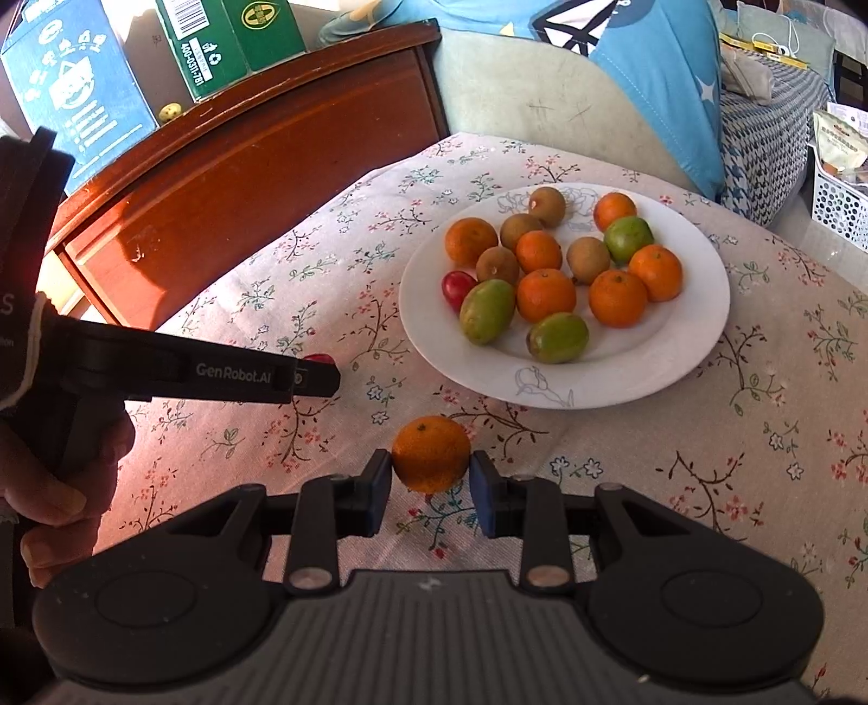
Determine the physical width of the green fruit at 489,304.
1.0 inches, roughly.
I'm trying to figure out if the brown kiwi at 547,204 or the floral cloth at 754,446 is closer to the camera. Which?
Going with the floral cloth.
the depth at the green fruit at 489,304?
Its depth is about 7.9 inches.
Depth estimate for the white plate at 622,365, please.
7.0 inches, roughly.
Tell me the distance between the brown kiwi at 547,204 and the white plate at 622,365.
Around 5.3 inches, point to point.
